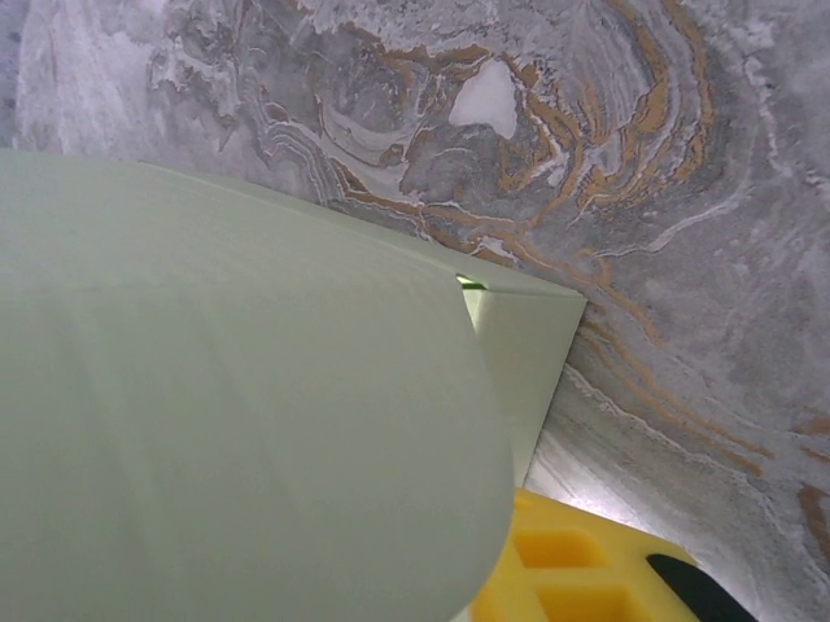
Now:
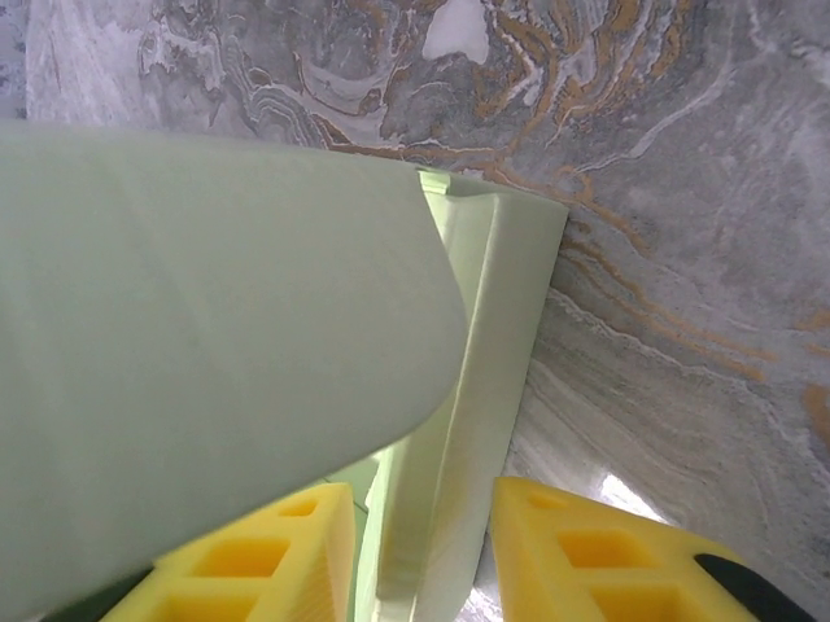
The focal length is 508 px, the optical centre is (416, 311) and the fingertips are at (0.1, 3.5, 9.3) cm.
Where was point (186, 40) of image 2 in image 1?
[200, 63]
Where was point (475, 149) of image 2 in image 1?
[495, 219]
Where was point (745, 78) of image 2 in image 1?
[761, 195]
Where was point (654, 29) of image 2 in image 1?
[679, 136]
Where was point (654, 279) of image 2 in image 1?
[664, 367]
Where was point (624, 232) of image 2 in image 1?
[638, 319]
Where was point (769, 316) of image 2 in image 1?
[771, 417]
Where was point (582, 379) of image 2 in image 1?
[588, 451]
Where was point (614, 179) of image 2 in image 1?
[631, 268]
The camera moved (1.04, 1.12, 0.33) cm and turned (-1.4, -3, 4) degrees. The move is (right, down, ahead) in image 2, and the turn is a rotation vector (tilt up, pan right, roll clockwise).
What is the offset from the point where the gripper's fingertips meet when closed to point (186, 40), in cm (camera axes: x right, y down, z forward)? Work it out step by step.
Same point in image 1: (200, 63)
Lens distortion: small
Without the rotation = (200, 63) rotated by (1.4, 3, -4) degrees = (212, 68)
Parallax in y = 68 - 40 = 28 px
Pixels from centre = 68 - 311 = -243 px
Depth = (focal length × move down - pixels from centre × move ahead) / parallax = (508 × 1.12 - (-243) × 0.33) / 28 = (568.96 - (-80.19)) / 28 = 649.15 / 28 = 23.2 cm
Right of the camera ≈ -10.7 cm
Down from the camera ≈ -12.5 cm
From the fingertips = (right, down, depth) - fingertips = (-10.7, -12.5, 23.2) - (0.1, 3.5, 9.3) = (-10.8, -16.0, 13.9) cm
Between the fingers? no
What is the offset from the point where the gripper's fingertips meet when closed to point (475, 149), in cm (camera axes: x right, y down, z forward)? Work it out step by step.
Same point in image 1: (495, 219)
Lens distortion: small
Without the rotation = (495, 219) rotated by (1.4, 3, -4) degrees = (516, 199)
Parallax in y = 199 - 149 = 50 px
Pixels from centre = 199 - 311 = -112 px
Depth = (focal length × move down - pixels from centre × move ahead) / parallax = (508 × 1.12 - (-112) × 0.33) / 50 = (568.96 - (-36.96)) / 50 = 605.92 / 50 = 12.1 cm
Right of the camera = (x - centre x) × depth / focal length = (475 - 416) × 12.1 / 508 = 1.4 cm
Down from the camera = (y - centre y) × depth / focal length = (149 - 311) × 12.1 / 508 = -3.9 cm
From the fingertips = (right, down, depth) - fingertips = (1.4, -3.9, 12.1) - (0.1, 3.5, 9.3) = (1.3, -7.4, 2.8) cm
Between the fingers? no
